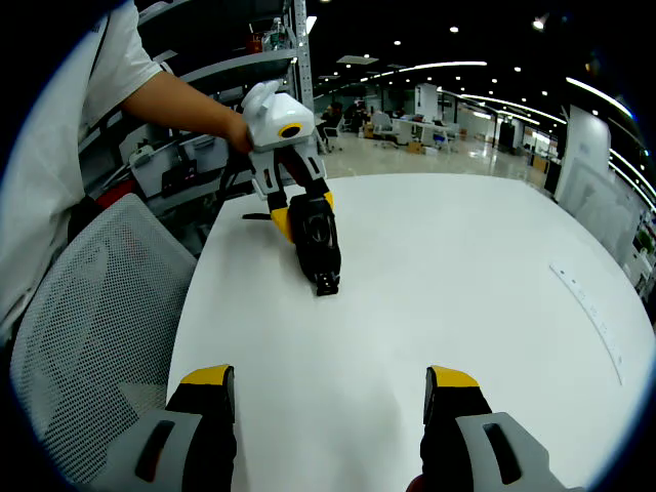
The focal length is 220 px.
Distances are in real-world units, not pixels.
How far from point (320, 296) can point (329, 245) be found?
2.36 inches

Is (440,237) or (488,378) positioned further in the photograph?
(440,237)

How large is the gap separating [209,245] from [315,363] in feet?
0.96

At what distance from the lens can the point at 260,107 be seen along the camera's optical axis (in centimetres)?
19.4

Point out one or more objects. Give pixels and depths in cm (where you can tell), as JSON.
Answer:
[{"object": "ruler-like strip", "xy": [586, 308]}, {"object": "tape measure", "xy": [315, 235], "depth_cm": 24.2}]

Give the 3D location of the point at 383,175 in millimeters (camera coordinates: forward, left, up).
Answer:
(595, -154, 247)

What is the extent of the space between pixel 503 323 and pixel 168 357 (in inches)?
16.17

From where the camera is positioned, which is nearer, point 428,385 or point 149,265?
point 428,385

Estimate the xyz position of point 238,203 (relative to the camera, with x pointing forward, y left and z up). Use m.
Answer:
(0.498, 0.235, 0.141)

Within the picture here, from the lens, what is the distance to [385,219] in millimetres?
381

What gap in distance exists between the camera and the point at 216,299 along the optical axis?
24.8cm

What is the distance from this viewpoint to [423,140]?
381.3 cm

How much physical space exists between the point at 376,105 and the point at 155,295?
6.25 meters

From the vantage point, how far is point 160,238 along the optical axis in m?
0.26

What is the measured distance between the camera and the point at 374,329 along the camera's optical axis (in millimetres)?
208

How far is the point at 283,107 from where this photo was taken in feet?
0.65

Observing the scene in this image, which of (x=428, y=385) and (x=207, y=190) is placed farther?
(x=207, y=190)

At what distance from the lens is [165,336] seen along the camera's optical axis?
0.683 ft
